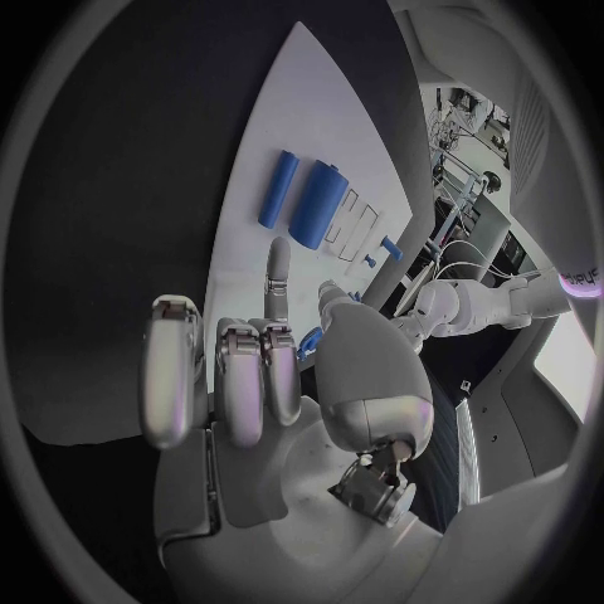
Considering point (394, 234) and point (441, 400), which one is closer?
point (394, 234)

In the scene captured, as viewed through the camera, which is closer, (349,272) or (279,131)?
(279,131)

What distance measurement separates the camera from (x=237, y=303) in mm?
166

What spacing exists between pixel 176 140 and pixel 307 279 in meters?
0.193

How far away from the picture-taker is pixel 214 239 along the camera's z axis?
125 mm

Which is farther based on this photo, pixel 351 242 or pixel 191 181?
pixel 351 242

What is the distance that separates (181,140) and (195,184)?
0.027 m

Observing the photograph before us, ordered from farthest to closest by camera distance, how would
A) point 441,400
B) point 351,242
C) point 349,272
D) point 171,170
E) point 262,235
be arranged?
point 441,400, point 349,272, point 351,242, point 262,235, point 171,170

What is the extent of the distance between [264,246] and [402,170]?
0.796ft

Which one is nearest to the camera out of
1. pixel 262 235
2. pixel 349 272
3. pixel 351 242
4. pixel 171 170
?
pixel 171 170

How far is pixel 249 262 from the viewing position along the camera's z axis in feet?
0.516

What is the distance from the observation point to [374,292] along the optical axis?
49.2cm

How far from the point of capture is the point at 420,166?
9.31 inches

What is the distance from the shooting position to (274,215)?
12.6 centimetres

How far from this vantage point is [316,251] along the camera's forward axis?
0.209 m

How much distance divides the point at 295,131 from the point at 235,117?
0.046 metres

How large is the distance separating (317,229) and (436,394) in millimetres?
3001

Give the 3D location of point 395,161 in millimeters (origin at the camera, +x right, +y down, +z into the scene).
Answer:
(142, -163, 190)

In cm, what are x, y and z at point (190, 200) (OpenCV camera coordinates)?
(-7.6, -5.7, 9.7)

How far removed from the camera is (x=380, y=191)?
0.209 metres

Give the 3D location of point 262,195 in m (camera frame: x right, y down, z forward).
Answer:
(-0.029, -0.069, 0.125)

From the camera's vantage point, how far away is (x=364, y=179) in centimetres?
17.6

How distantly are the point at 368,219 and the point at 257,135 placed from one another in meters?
0.159
